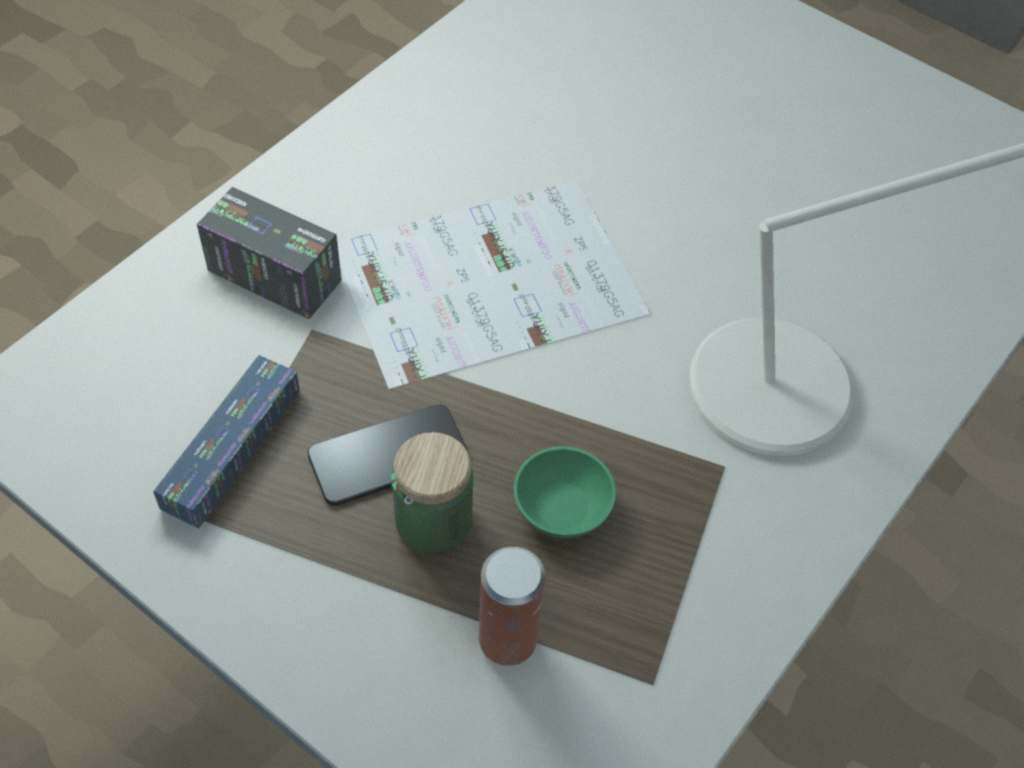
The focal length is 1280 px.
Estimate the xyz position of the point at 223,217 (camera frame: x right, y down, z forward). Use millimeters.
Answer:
(-303, -175, 1345)

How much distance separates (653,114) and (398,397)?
1.700ft

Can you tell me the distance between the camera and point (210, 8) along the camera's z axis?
2.574 meters

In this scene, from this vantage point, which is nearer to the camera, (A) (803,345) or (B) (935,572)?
(A) (803,345)

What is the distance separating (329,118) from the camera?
154.5 cm

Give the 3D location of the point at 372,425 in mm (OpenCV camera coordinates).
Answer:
(-140, 42, 1284)

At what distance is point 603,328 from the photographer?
4.516 feet

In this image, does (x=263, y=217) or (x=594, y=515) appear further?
(x=263, y=217)

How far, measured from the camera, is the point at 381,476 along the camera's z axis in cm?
124.9

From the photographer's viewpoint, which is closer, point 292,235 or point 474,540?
point 474,540

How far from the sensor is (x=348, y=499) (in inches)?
48.62

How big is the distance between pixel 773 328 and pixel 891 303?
0.801ft

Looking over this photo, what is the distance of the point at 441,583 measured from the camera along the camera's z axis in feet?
3.917

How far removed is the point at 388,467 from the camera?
125.5cm

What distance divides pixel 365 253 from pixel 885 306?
0.576 metres

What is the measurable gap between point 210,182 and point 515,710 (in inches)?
56.97

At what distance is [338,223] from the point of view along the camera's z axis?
1449 millimetres
